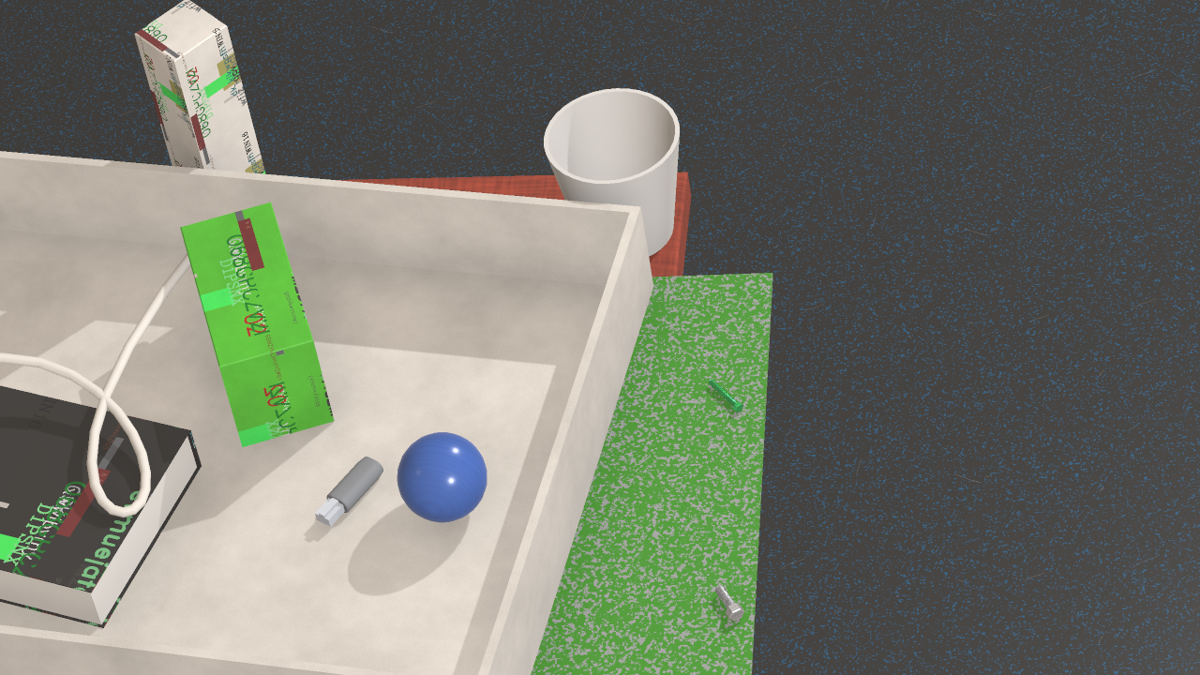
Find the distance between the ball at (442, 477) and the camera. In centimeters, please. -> 234 cm
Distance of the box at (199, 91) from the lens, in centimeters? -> 249 cm
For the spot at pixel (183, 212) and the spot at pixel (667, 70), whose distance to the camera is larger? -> the spot at pixel (667, 70)
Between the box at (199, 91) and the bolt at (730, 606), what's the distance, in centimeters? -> 51 cm
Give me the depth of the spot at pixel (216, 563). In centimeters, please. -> 238 cm
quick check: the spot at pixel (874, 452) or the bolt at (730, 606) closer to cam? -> the bolt at (730, 606)
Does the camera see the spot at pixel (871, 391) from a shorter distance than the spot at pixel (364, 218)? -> no
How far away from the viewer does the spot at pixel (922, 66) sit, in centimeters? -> 367 cm
